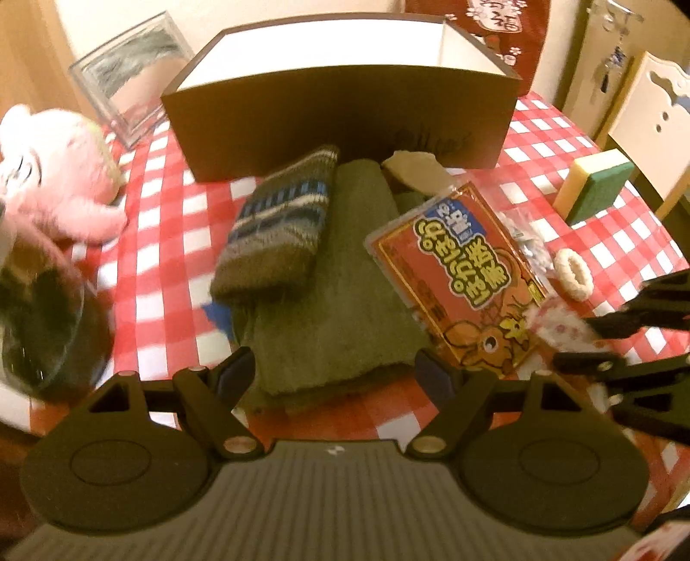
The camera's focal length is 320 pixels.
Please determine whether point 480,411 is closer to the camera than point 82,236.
Yes
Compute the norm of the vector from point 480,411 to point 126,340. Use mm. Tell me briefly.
The straight-line distance between point 480,411 and point 126,340 is 278 millimeters.
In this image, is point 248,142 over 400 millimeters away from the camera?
No
